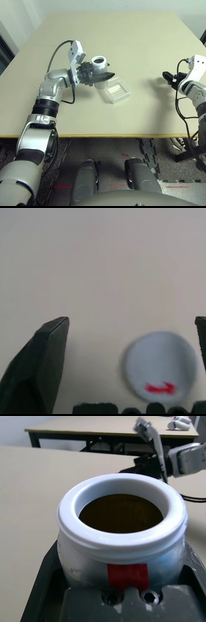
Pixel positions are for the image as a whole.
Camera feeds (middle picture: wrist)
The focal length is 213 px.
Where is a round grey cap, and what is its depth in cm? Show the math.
Position in the image: (161, 366)
Opposite edges: (121, 361), (196, 372)
Size in pixels = sqrt((196 - 121)^2 + (372 - 361)^2) = 76 px
Physical size ≈ 5.0 cm
Distance = focal length * physical size / size in pixels = 213 * 5.0 / 76 = 14.0 cm
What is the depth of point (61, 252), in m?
0.25
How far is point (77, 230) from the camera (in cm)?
26.7
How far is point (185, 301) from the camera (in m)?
0.16
